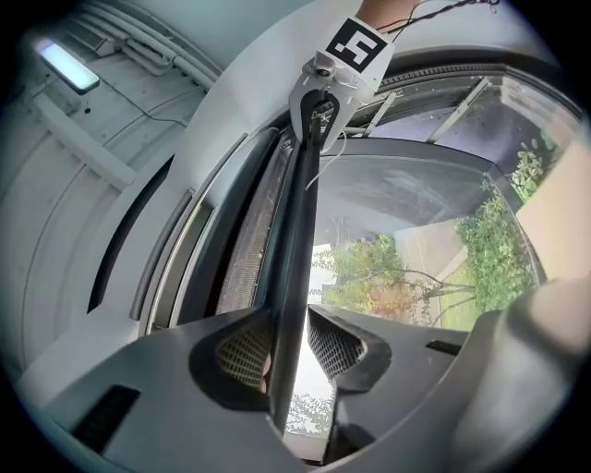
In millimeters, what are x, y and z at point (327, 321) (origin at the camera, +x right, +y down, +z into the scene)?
(23, 58, 85)

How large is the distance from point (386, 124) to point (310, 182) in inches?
15.44

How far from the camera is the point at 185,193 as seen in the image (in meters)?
0.669

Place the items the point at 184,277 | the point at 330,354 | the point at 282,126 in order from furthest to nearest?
the point at 184,277
the point at 282,126
the point at 330,354

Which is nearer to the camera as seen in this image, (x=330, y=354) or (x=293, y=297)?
(x=330, y=354)

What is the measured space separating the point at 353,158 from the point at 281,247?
40.3 centimetres

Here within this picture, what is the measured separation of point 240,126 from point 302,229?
498 mm

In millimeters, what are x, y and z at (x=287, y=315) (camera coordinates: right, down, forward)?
(-4, 62, 101)

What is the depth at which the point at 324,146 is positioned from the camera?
198mm

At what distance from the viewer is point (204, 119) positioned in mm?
357

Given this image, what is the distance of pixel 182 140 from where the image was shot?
0.422 metres

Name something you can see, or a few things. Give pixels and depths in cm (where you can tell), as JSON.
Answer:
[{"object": "ceiling light", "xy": [69, 66]}, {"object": "bar", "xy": [300, 232], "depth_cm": 12.6}]

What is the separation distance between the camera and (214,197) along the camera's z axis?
0.725 m

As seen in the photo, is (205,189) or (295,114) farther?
(205,189)

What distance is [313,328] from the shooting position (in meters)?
0.100

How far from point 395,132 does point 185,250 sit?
102.0 centimetres

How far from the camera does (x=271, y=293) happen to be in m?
0.110

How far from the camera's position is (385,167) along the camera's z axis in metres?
0.342
